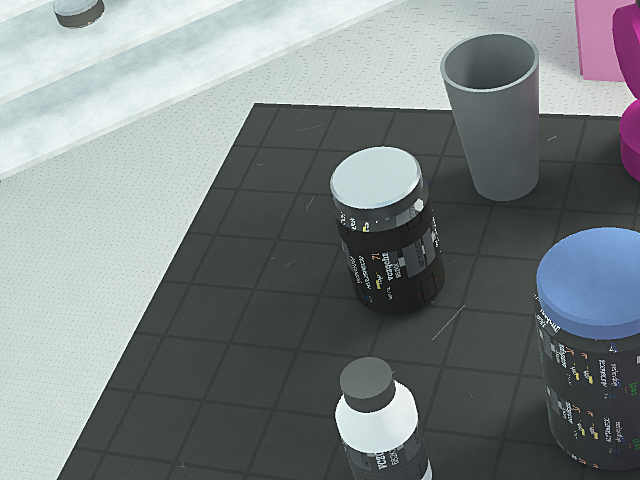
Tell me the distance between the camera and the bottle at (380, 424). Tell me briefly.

Approximately 720 mm.

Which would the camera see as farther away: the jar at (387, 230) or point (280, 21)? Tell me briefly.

Point (280, 21) is more distant.

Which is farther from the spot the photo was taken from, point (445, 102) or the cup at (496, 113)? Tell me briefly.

It would be point (445, 102).

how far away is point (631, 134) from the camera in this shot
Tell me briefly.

It's roughly 912 mm from the lens.

